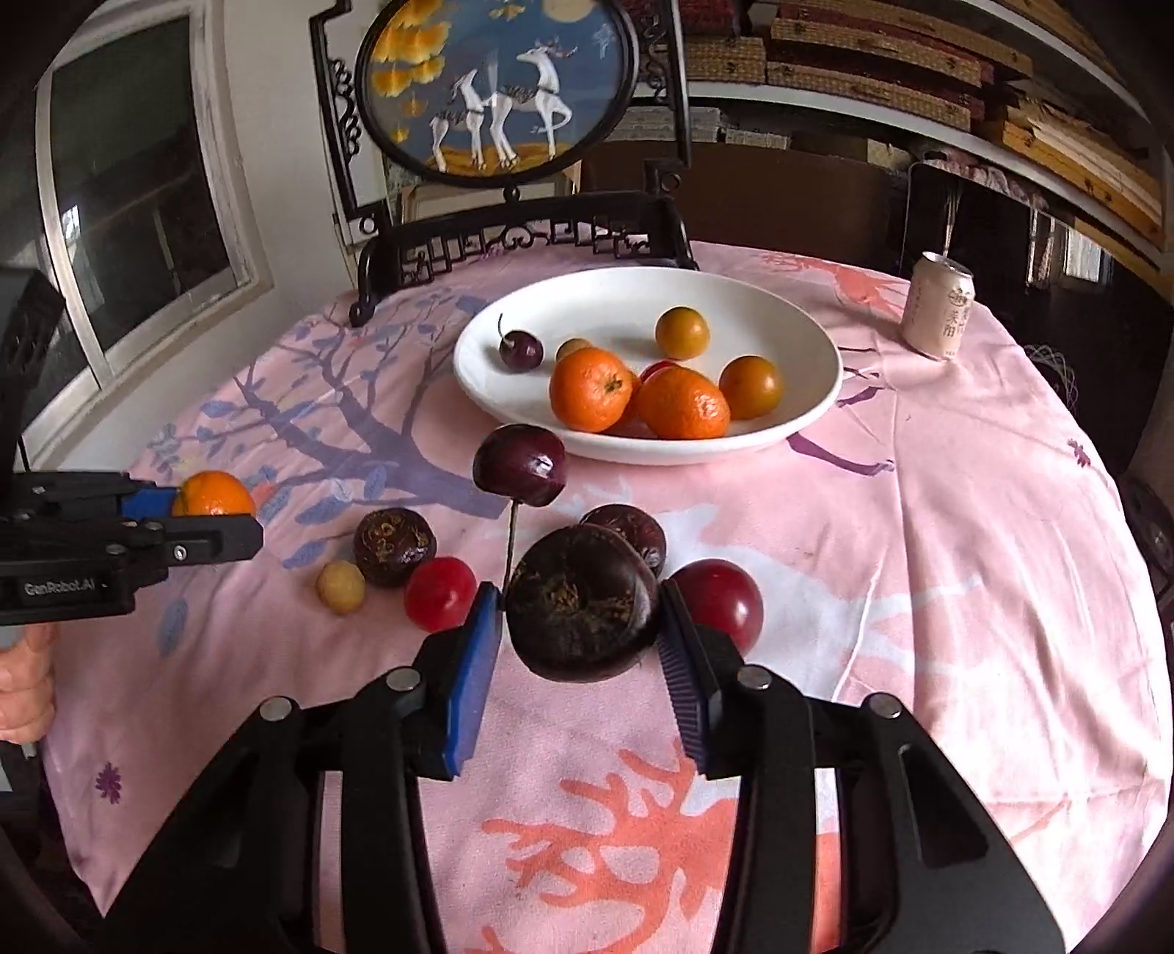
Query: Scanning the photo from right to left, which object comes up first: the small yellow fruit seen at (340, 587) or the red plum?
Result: the red plum
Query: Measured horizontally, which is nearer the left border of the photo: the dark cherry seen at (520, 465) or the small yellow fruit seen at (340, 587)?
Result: the small yellow fruit
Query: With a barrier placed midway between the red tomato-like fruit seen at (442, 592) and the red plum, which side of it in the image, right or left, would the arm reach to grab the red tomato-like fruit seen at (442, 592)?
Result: left
